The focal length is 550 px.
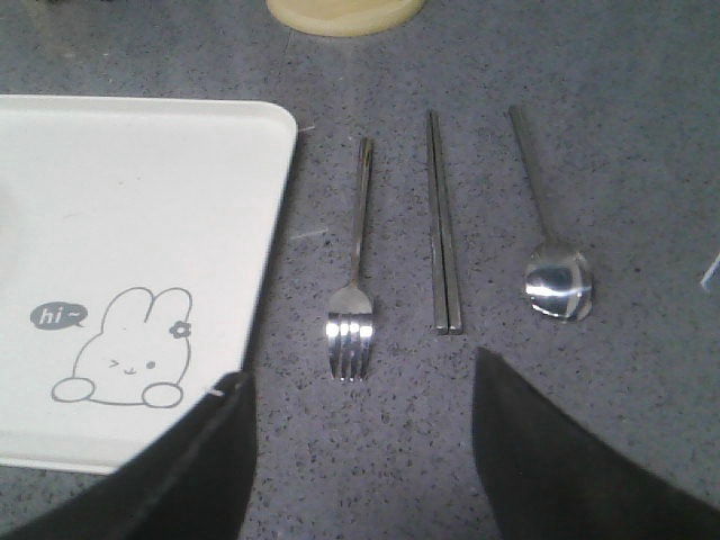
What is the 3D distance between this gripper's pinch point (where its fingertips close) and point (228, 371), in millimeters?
181

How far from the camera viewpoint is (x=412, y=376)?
0.281 m

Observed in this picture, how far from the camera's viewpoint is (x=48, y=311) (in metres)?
0.312

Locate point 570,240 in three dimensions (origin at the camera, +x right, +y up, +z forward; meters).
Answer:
(0.127, 0.010, 0.331)

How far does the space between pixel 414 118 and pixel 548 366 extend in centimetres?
20.7

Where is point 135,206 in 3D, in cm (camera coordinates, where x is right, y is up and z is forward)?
(-14.3, 3.3, 36.0)

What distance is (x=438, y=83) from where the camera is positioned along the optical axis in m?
0.429

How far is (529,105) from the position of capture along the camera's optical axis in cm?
40.8

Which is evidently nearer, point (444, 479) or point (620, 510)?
point (620, 510)

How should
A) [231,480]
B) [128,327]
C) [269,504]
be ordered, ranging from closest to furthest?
1. [231,480]
2. [269,504]
3. [128,327]

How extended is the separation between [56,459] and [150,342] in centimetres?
6.8

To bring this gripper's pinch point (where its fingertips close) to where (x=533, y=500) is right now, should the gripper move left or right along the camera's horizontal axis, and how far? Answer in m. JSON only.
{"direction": "right", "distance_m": 0.024}

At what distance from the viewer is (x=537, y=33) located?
18.33 inches

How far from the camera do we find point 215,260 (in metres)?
0.330

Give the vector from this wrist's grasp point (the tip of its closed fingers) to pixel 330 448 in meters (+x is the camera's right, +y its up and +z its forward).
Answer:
(-0.015, -0.058, 0.144)

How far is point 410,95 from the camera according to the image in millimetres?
422

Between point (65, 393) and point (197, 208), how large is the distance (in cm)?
13.2

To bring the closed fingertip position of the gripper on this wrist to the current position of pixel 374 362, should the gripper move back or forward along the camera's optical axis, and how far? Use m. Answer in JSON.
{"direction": "forward", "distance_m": 0.170}

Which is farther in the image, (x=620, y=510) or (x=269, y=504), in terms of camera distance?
(x=269, y=504)

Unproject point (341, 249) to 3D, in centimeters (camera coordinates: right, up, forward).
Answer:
(-0.9, 0.5, 33.3)

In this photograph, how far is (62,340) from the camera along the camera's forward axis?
30.0 centimetres

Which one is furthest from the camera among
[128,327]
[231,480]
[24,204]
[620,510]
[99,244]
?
[24,204]

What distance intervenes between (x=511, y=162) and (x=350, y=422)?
207mm

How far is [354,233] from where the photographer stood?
339mm

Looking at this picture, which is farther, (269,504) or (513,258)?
(513,258)

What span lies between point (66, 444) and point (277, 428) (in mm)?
99
